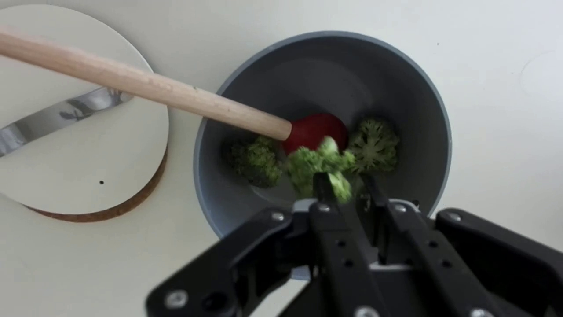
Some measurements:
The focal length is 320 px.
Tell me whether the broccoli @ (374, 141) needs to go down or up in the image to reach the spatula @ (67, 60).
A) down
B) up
B
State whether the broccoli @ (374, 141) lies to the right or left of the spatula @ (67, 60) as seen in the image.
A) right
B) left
A
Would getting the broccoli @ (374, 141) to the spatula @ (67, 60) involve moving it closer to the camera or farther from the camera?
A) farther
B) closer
B
